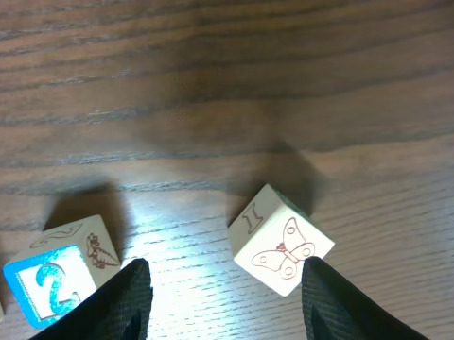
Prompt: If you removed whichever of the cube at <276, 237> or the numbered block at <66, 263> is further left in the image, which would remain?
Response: The cube

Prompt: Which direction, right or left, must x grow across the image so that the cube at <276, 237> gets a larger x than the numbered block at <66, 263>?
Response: Right

